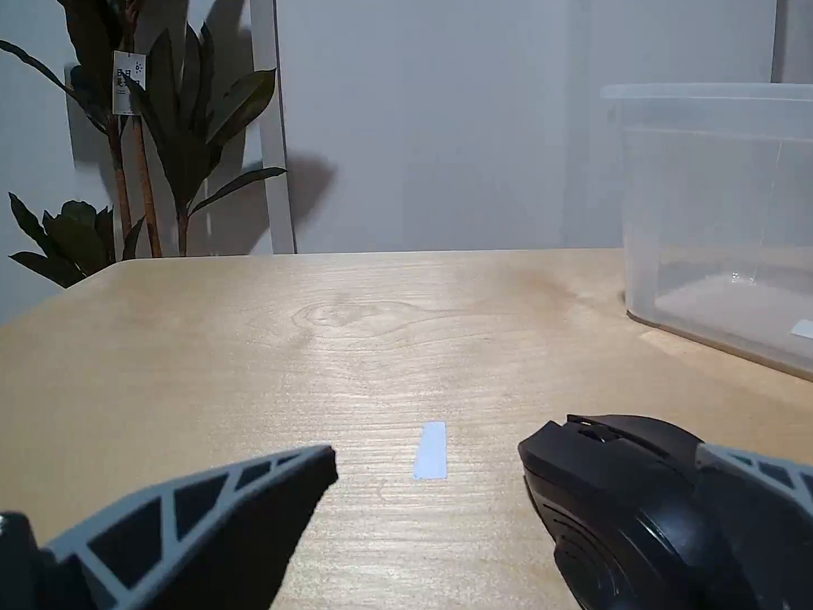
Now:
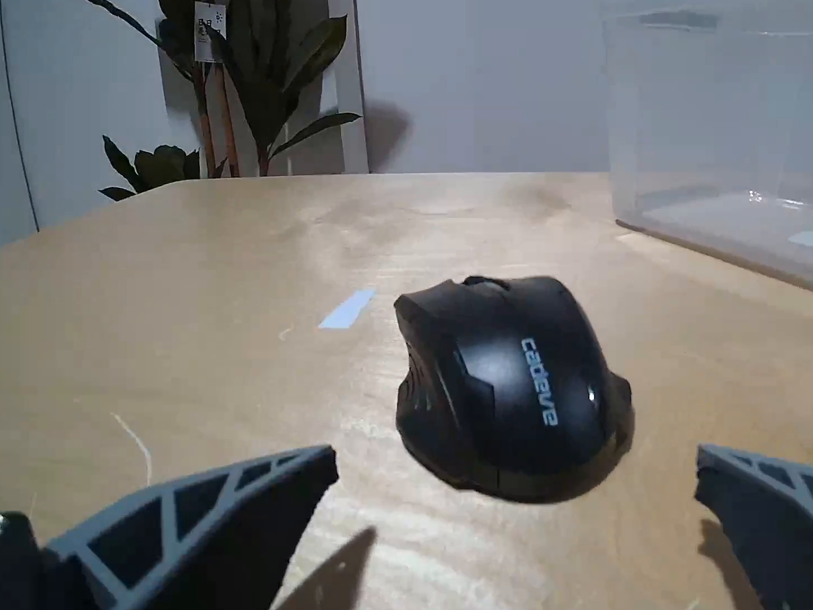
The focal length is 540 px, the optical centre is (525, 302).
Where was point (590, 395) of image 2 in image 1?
hidden
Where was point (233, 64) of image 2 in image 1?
[153, 117]
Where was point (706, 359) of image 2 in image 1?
hidden
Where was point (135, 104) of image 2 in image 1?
[40, 156]
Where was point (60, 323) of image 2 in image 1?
[84, 484]
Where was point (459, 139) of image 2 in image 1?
[387, 192]
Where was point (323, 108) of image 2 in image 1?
[247, 163]
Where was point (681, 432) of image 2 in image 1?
out of view
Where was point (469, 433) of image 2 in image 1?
out of view
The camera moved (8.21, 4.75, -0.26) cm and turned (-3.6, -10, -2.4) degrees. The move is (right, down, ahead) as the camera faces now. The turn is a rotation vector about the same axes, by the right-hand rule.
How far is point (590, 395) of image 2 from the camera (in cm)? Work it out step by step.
Match in image 1: hidden, so can't triangulate
Estimated depth ≈ 14.5 cm
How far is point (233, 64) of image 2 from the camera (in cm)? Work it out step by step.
Match in image 1: (153, 117)
Lens distortion: too large to triangulate
Estimated depth ≈ 110.4 cm
